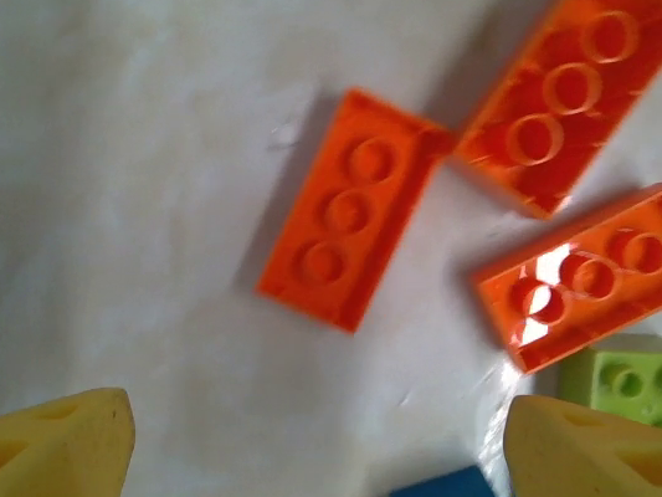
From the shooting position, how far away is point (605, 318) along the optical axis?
5.71 inches

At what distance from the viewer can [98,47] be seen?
142 mm

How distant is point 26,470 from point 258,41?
123 mm

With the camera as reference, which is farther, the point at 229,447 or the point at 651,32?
the point at 229,447

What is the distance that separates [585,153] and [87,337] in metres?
0.16

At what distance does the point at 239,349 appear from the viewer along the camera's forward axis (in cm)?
15.5

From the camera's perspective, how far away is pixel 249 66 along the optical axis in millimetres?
144

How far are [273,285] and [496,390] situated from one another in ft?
0.26

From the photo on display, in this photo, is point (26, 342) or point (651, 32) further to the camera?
point (26, 342)

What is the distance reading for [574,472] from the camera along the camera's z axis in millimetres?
73

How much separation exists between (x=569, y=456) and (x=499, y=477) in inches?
3.99

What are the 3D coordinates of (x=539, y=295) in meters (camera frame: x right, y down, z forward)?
(0.061, 0.014, 0.145)

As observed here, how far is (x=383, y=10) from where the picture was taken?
0.471ft

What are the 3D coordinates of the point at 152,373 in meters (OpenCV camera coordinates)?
(-0.057, 0.040, 0.155)

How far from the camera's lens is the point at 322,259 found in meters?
0.14

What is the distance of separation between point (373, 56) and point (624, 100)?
2.71 inches

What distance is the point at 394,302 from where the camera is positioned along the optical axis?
155mm

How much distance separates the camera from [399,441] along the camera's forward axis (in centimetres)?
16.0

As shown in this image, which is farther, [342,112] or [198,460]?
[198,460]

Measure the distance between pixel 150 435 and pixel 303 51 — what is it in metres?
0.13

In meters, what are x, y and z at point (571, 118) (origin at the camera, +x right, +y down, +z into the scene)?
(0.064, -0.035, 0.131)
